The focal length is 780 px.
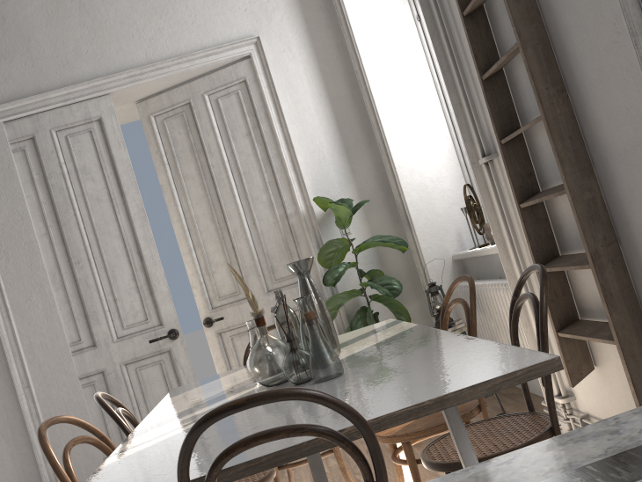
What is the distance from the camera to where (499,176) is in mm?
3414

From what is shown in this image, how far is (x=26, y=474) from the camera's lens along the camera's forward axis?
5570 mm

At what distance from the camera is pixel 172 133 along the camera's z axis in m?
6.14

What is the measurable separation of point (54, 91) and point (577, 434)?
575 cm

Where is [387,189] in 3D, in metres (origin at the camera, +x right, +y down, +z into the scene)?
(0.50, -0.39, 5.88)

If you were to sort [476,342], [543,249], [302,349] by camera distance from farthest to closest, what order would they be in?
[543,249] > [302,349] > [476,342]

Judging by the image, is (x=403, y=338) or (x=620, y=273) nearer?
(x=620, y=273)

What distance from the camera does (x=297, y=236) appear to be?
585cm

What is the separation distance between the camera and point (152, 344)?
18.7 ft

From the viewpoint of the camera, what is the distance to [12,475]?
18.2ft

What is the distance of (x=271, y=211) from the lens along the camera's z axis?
19.4ft

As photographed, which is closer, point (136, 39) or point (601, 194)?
point (601, 194)

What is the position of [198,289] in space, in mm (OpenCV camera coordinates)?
(-956, 381, 6125)

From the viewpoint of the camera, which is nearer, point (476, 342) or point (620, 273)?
point (476, 342)

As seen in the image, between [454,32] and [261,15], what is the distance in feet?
9.11

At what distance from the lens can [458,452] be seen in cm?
200

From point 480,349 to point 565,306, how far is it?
1085mm

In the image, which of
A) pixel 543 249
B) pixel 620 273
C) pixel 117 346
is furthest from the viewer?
pixel 117 346

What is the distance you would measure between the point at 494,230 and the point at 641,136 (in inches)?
58.1

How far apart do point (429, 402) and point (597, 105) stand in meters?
1.23

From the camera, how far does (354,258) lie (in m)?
5.83

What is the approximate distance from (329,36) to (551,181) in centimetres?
342

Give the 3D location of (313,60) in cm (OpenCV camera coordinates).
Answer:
(-6, -137, 590)
